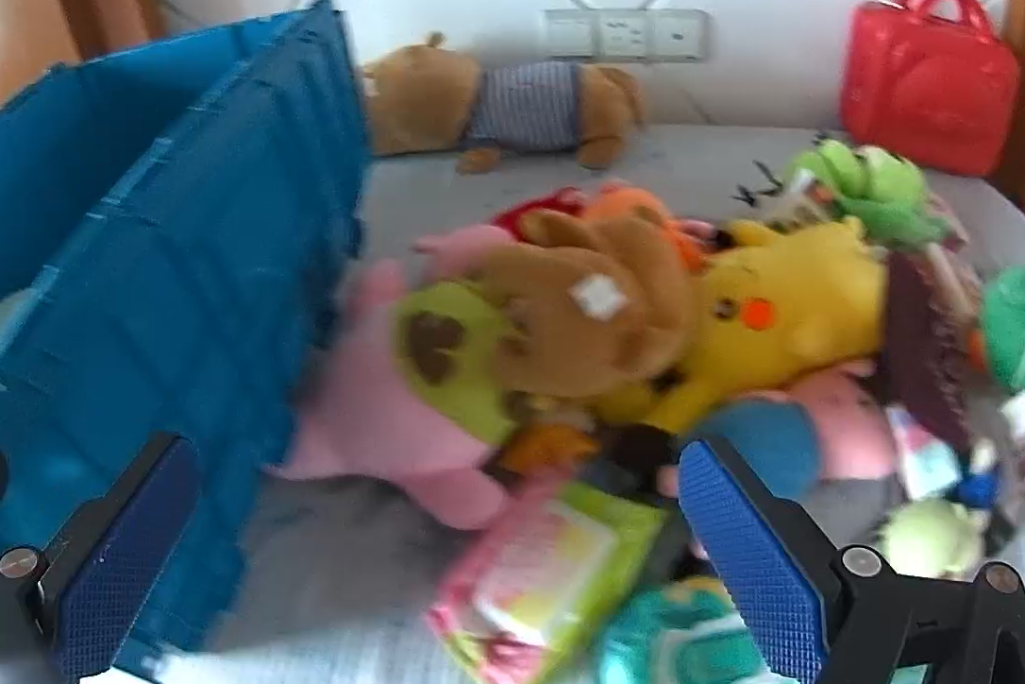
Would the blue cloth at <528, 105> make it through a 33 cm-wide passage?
Yes

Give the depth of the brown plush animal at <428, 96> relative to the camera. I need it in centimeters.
76.7

